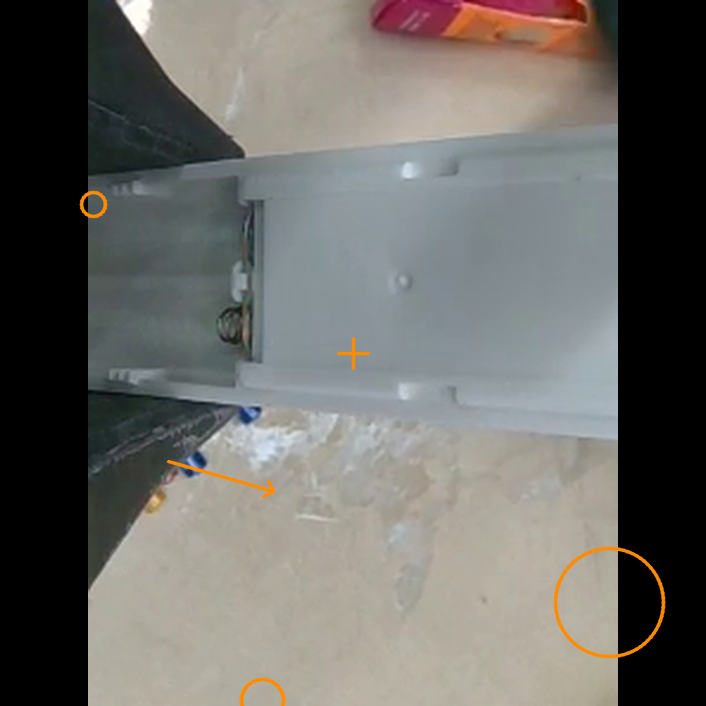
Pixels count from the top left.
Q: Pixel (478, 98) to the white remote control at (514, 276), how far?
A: They're about 0.368 metres apart.
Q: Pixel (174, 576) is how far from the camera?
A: 0.387 metres.
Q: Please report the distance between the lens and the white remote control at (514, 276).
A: 0.089 metres or so.
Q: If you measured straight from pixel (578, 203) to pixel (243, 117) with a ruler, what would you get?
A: 0.335 metres or so.
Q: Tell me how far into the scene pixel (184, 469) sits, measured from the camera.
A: Estimated at 0.384 metres.
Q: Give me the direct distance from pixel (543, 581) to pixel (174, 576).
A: Approximately 0.169 metres.
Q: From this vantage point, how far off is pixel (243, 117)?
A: Depth: 0.401 metres.
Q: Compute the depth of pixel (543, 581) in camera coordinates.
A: Pixel (543, 581) sits about 0.440 metres away.
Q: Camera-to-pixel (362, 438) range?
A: About 0.414 metres.
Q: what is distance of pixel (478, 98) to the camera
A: Estimated at 0.437 metres.
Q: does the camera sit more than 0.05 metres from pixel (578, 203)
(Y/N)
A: Y.
